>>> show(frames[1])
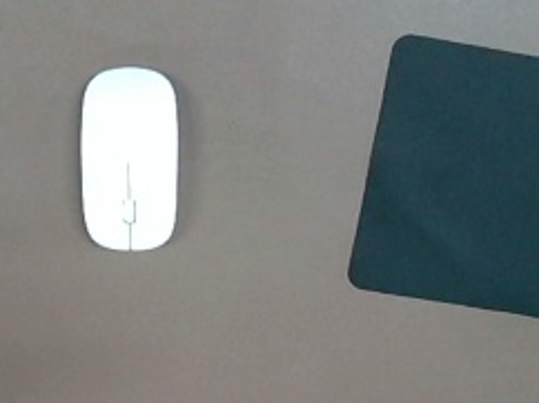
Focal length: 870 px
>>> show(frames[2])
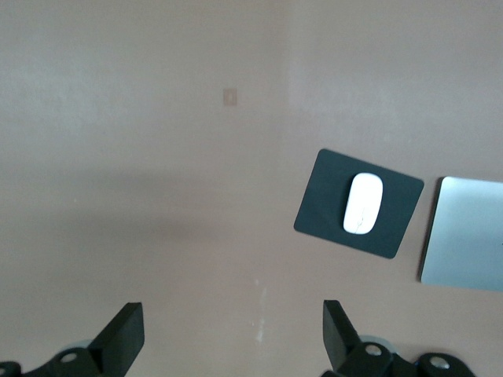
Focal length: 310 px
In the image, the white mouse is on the right.
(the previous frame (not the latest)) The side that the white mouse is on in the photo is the left.
